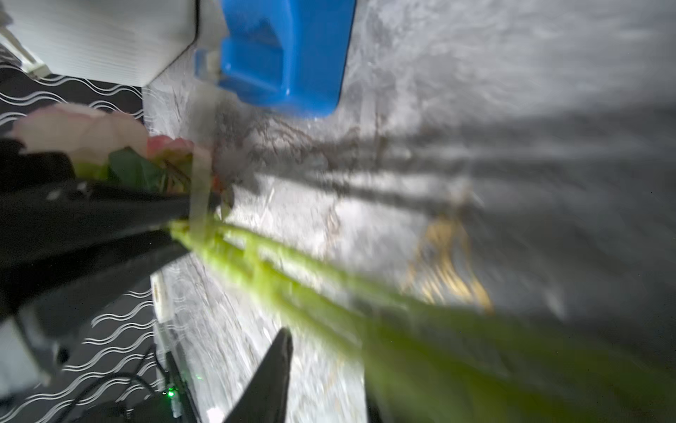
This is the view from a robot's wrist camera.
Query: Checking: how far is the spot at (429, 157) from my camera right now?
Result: Around 7.5 centimeters.
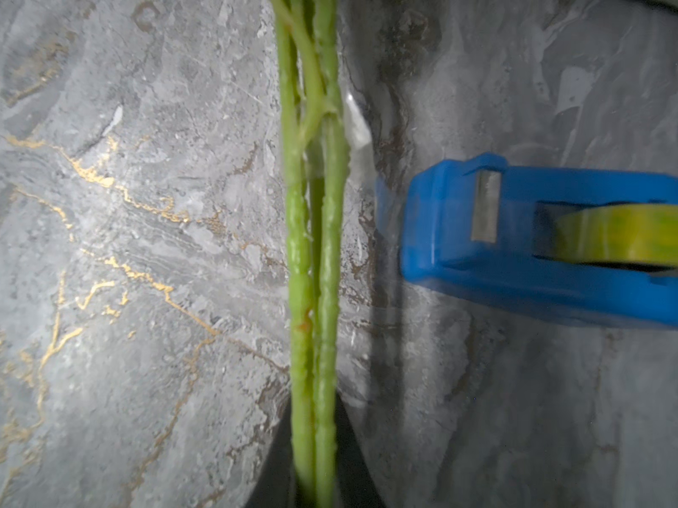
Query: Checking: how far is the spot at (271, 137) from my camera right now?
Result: Around 13.0 centimeters.
